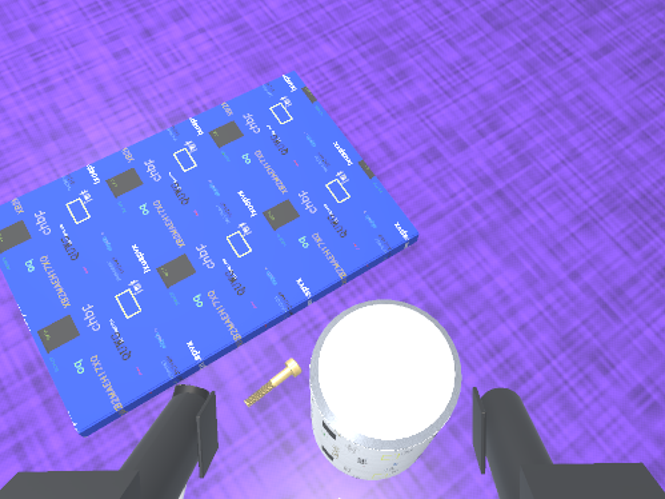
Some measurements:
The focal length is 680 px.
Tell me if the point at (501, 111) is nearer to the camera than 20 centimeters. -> No
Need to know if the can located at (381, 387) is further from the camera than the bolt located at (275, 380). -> No
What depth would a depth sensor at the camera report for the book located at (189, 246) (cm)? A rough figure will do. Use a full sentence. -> The camera's distance to the book located at (189, 246) comes out to 46 centimeters.
